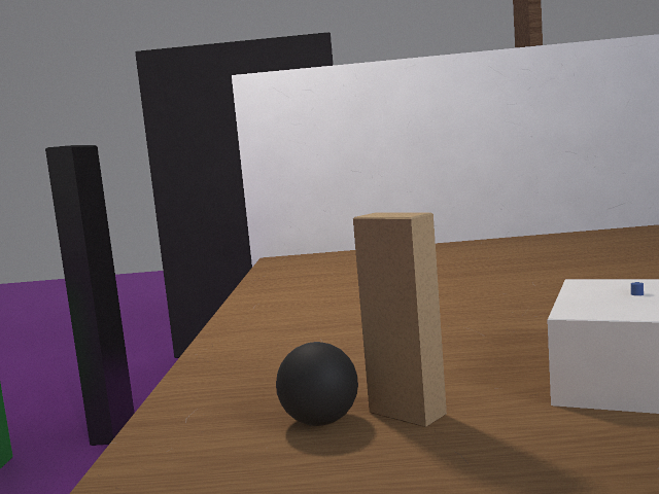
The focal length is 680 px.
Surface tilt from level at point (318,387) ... 76°
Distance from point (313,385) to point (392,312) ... 0.053 m
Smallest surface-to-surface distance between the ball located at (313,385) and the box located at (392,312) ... 0.006 m
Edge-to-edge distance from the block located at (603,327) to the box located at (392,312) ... 0.054 m
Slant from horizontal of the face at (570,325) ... 89°
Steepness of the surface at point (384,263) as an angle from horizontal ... 90°
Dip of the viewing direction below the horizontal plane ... 9°
